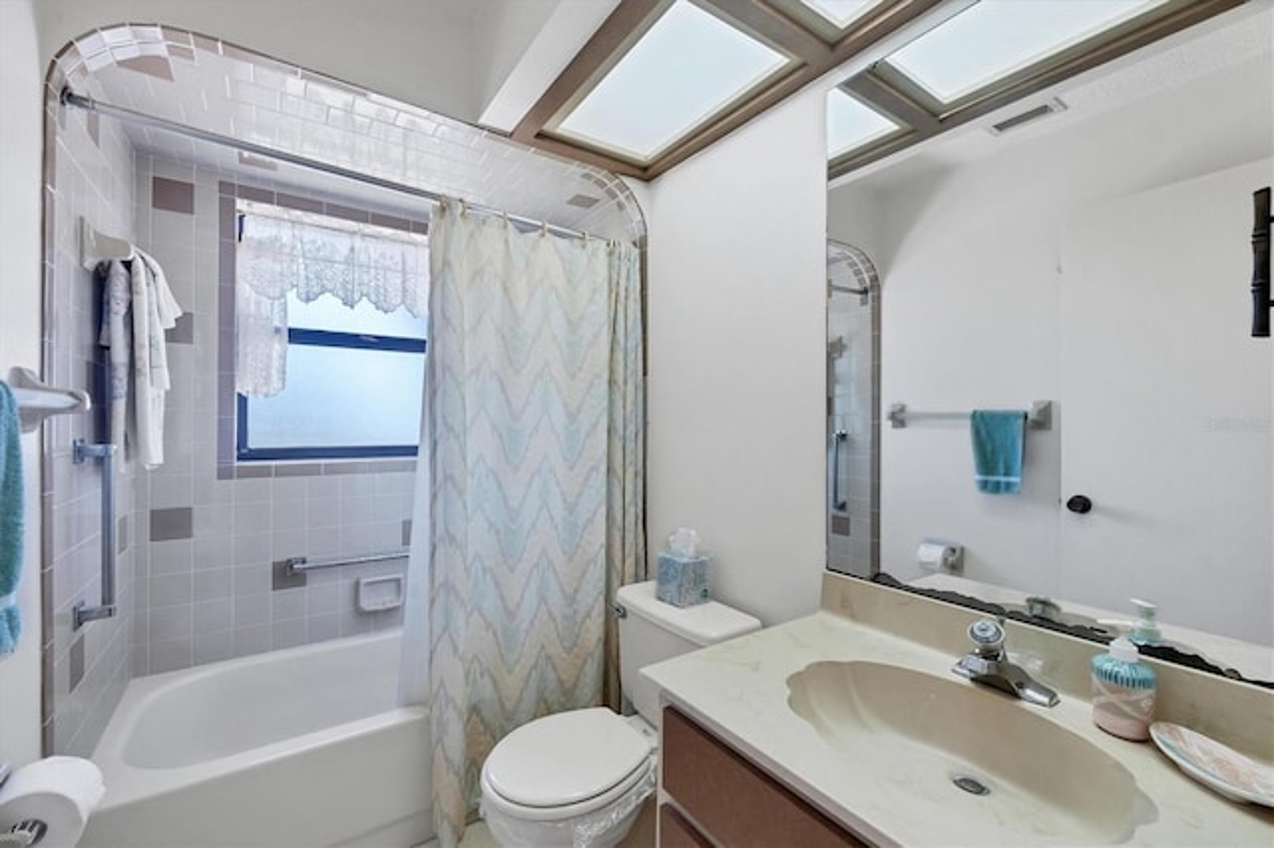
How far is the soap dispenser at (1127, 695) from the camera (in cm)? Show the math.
Opposite edges: (1122, 636), (1127, 740)
Physical span ≈ 16.8 cm
Apparent span = √((1127 − 1122)² + (740 − 636)²) = 104 px
Focal length ≈ 510 px
Distance = focal length × physical span / apparent span = 510 × 16.8 / 104 = 82.4 cm
